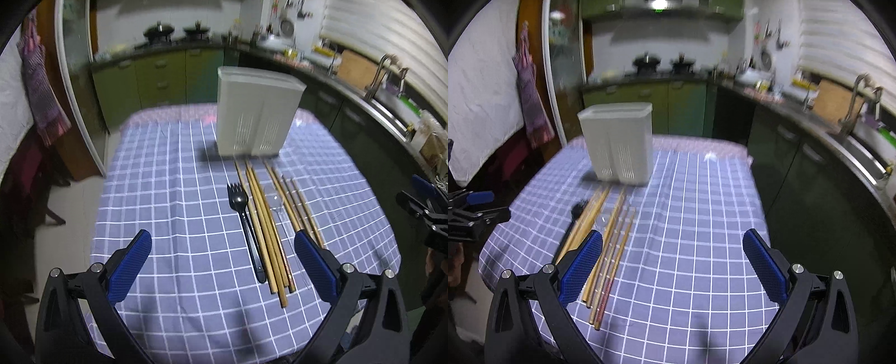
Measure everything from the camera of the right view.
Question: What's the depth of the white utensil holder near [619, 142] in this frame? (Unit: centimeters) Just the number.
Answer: 30.6

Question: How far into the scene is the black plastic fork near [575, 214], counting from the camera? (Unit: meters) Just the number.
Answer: 0.299

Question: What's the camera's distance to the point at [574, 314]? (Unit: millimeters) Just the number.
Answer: 163

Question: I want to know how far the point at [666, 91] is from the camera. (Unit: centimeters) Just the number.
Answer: 153.8

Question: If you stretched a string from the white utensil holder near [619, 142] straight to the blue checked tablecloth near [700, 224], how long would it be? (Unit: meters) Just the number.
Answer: 0.210

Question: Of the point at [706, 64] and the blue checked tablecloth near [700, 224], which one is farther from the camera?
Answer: point at [706, 64]

